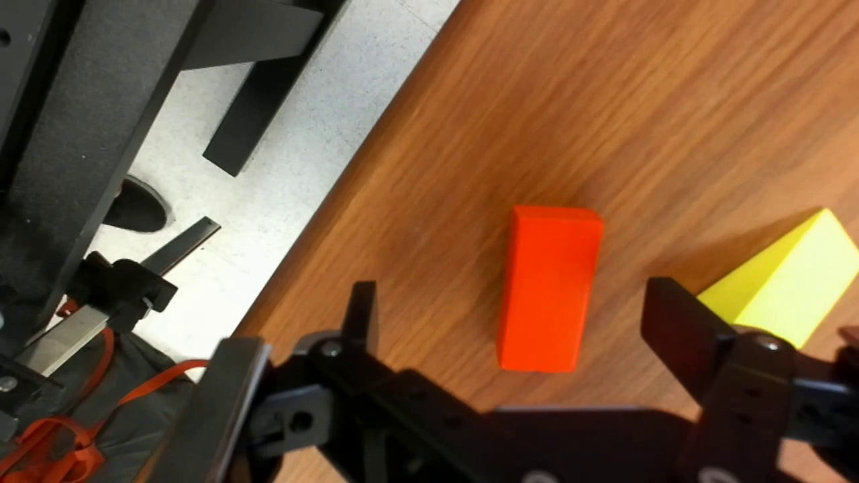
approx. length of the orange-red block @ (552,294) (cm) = 6.3
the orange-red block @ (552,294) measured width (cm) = 3.1
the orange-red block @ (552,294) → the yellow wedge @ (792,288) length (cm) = 8.2
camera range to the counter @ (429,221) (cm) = 18.2
